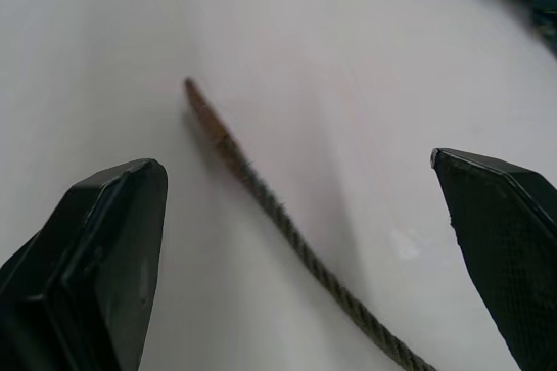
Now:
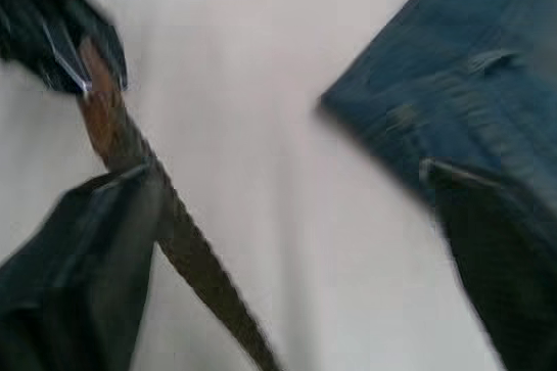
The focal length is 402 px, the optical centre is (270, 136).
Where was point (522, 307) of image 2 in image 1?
on the gripper
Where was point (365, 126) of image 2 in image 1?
out of view
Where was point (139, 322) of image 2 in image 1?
on the gripper
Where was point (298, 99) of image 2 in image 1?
out of view
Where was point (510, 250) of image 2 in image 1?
on the gripper
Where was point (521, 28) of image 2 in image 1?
out of view
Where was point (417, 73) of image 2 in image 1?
out of view
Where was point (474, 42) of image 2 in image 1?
out of view
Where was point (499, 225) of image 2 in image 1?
on the gripper
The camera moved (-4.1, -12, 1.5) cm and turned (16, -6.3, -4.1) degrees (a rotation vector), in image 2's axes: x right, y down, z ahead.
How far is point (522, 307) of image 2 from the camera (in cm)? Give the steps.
Same point in image 1: it moves with the camera, so can't triangulate
Depth by eye ≈ 6.4 cm
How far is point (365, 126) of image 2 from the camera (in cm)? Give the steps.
Same point in image 1: out of view, so can't triangulate
Depth by eye ≈ 25.1 cm
